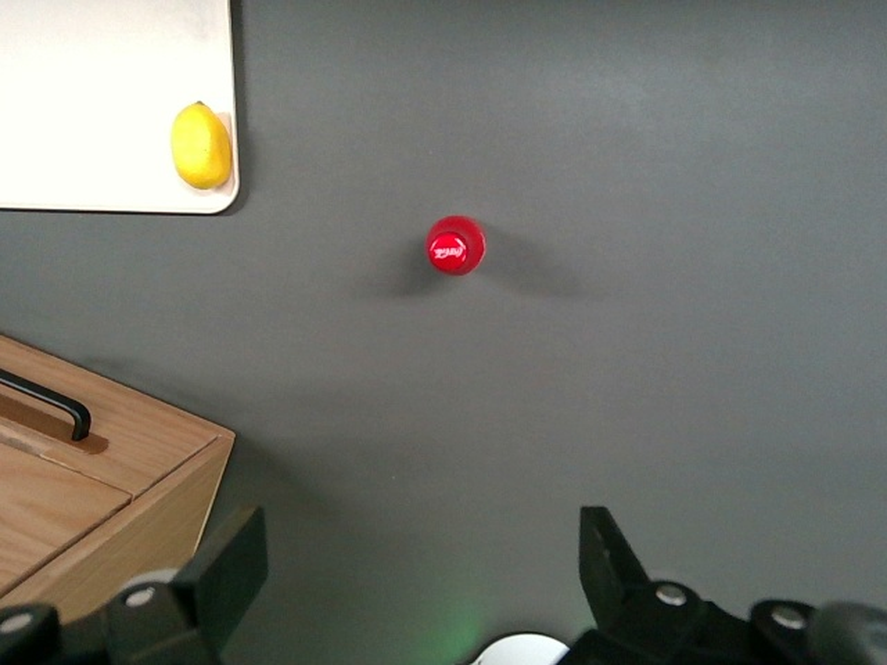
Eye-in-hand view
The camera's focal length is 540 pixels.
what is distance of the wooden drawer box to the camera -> About 18.1 inches.
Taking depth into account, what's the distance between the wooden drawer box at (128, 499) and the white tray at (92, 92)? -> About 16.5 inches.
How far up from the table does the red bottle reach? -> About 7.4 inches.
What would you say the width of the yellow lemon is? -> About 2.1 inches.
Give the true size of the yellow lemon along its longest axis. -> About 3.2 inches.
